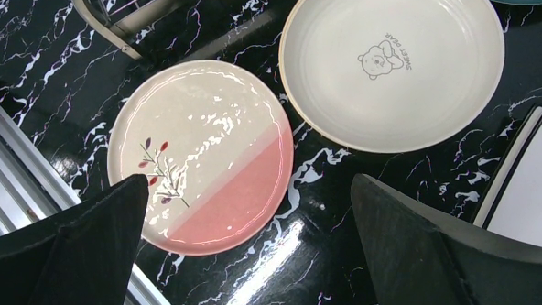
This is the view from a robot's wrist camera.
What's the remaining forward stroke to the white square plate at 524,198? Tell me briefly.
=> 7 centimetres from the fingertips.
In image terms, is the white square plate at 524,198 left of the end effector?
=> No
